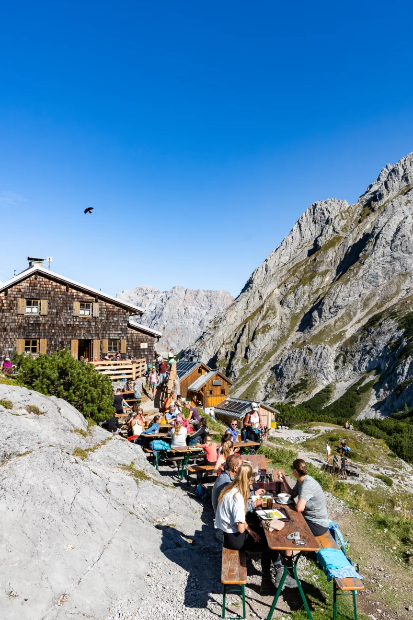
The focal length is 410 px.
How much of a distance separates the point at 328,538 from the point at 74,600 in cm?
454

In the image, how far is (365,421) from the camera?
5641cm

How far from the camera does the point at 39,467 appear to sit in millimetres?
8108

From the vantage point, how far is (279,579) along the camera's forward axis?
24.0 feet

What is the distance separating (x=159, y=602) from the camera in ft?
21.8

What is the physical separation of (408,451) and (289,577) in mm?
39748

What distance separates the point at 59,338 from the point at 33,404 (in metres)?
17.8

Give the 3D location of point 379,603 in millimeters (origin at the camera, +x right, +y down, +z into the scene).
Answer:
(3154, 5357, 7426)

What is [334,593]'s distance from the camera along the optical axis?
6.60 metres

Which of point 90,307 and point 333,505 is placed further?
point 90,307

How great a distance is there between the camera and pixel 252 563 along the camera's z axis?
8100mm

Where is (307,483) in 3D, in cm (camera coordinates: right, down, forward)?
(193, 329, 774)

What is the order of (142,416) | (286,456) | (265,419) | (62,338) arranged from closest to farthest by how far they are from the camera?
(142,416)
(286,456)
(62,338)
(265,419)

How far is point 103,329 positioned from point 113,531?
22.1 m

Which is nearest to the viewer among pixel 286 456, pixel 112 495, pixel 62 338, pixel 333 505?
pixel 112 495

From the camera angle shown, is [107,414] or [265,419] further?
[265,419]

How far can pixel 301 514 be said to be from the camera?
25.4 ft

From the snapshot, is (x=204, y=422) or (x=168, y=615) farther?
(x=204, y=422)

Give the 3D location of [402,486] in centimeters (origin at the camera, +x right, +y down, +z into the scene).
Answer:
(1523, 1375, 3134)

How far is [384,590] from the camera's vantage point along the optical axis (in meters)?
7.90

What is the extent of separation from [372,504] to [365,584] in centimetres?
799

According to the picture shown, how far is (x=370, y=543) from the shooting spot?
10.1 meters

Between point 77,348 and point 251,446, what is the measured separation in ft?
55.5
